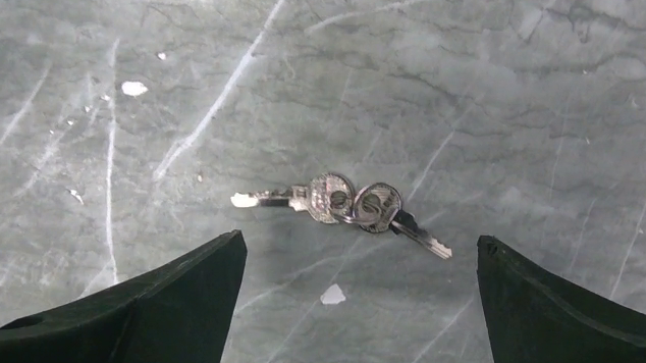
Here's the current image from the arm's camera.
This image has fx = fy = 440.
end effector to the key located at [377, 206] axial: 2.2 centimetres
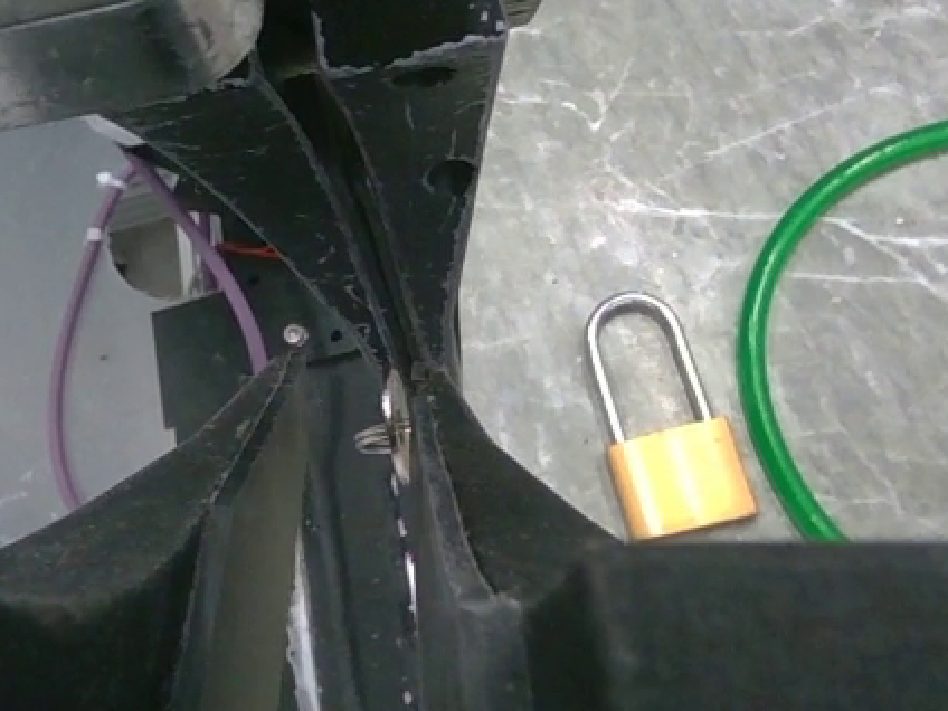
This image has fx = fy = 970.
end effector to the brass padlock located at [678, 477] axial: 12.2 centimetres
